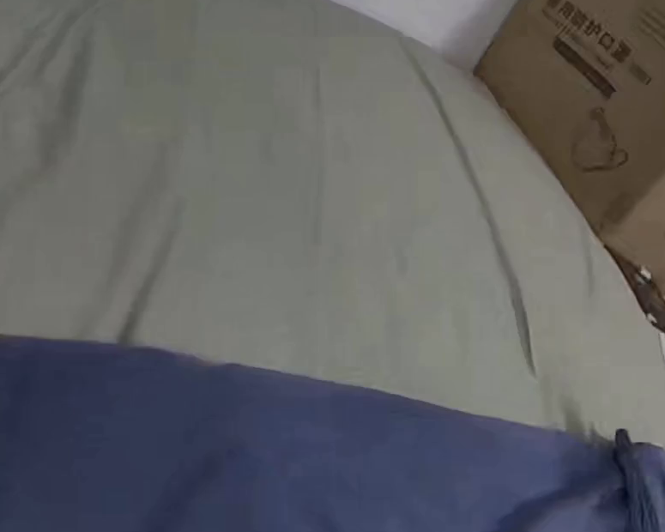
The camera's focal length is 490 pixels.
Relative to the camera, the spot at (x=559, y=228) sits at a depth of 72 cm.
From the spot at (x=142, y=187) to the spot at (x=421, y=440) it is 23 cm.
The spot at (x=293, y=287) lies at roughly 31 cm from the camera.
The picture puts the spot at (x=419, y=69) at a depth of 91 cm.
